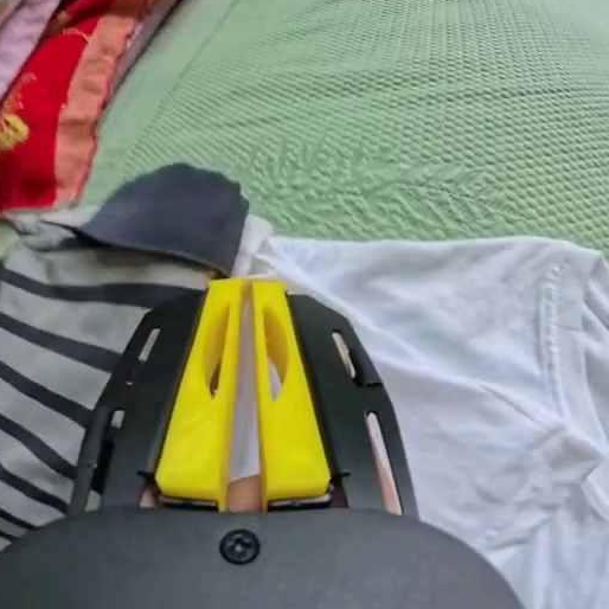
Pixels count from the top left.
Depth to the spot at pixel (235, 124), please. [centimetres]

23.1

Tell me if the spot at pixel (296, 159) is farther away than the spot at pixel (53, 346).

Yes

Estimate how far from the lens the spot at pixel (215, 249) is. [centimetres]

14.1

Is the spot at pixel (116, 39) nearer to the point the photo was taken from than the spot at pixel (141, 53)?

Yes

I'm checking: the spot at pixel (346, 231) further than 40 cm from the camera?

No

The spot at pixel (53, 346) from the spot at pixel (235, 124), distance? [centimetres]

20.5

